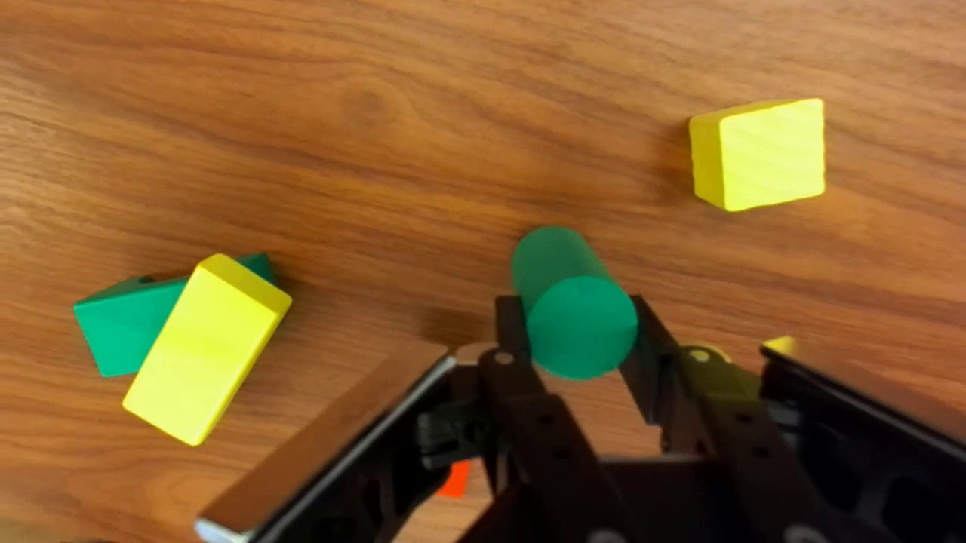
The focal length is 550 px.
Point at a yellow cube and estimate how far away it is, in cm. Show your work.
Position in the image: (756, 140)
Opposite edges: (755, 103), (763, 205)
Size in pixels = √((763 − 755)² + (205 − 103)²) = 102 px
Actual size ≈ 3.0 cm
Distance = focal length × actual size / size in pixels = 550 × 3.0 / 102 = 16.2 cm
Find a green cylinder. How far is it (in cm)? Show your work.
Position in the image: (578, 308)
Opposite edges: (525, 313), (620, 288)
Size in pixels = √((620 − 525)² + (313 − 288)²) = 98 px
Actual size ≈ 2.6 cm
Distance = focal length × actual size / size in pixels = 550 × 2.6 / 98 = 14.6 cm
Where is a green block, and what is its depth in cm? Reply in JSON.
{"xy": [122, 314], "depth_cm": 19.2}
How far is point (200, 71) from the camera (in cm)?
19.6
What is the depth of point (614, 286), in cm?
14.7
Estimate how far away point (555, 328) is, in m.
0.149
